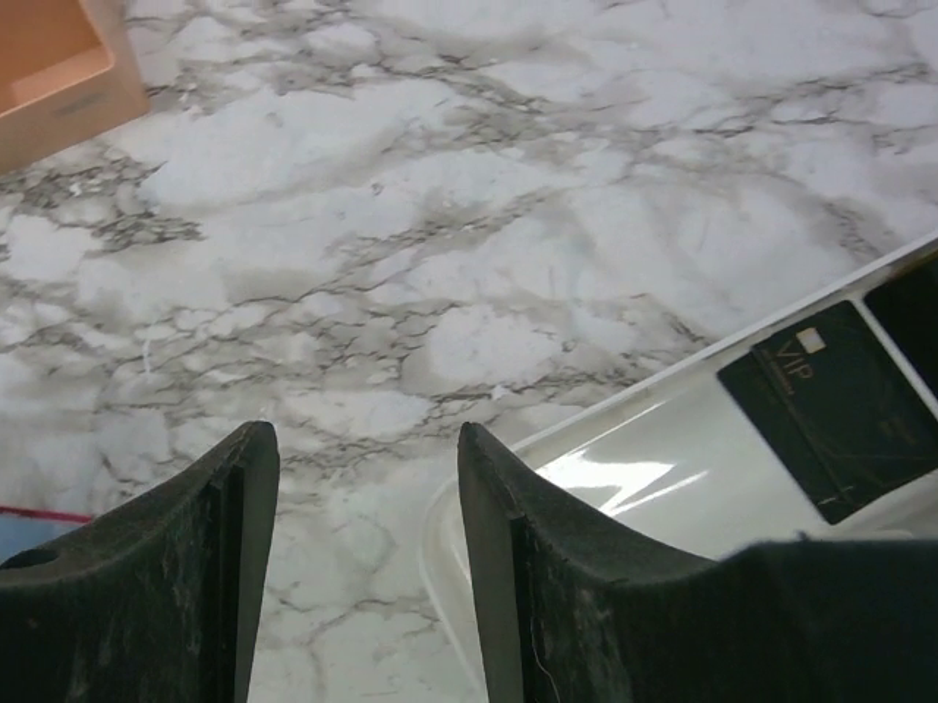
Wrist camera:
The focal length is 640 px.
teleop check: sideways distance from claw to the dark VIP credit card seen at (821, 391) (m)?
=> Right by 0.214 m
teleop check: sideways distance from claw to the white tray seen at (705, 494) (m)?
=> Right by 0.157 m
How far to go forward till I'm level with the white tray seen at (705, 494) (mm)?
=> 61 mm
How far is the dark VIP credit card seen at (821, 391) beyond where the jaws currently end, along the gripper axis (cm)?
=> 10.0 cm
